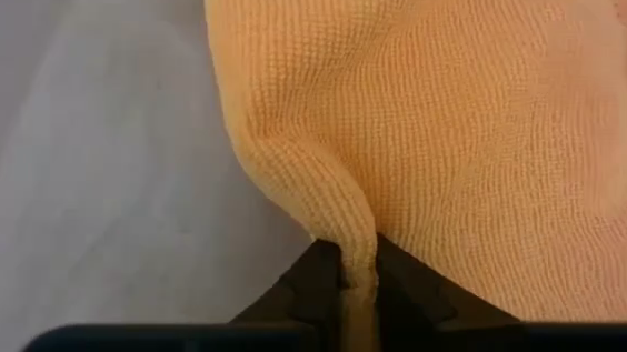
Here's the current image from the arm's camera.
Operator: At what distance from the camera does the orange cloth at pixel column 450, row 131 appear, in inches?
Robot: About 4.5 inches.
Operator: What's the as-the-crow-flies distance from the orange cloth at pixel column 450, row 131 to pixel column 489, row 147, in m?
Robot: Somewhere around 0.015 meters.
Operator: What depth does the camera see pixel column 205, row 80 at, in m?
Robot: Around 0.104 meters.
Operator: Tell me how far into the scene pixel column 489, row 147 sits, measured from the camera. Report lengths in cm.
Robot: It's 11.6 centimeters away.
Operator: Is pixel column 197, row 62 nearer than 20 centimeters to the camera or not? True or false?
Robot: True.
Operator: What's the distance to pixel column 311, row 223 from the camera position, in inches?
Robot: That's 3.6 inches.
